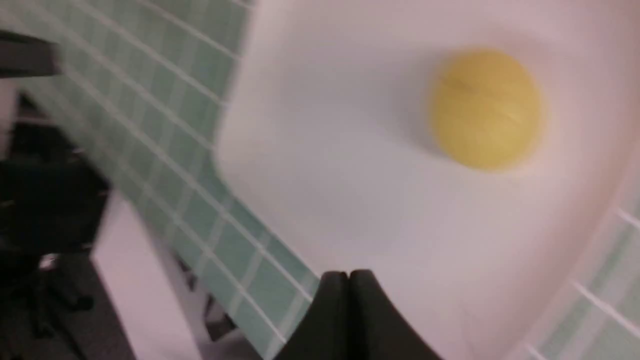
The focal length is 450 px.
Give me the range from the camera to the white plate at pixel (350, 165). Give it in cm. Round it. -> ~32 cm.
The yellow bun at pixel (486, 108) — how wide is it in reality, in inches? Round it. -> ~2 in.
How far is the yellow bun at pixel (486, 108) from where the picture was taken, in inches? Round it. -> ~9 in.
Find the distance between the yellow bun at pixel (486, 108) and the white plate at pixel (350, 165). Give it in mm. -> ~114 mm.
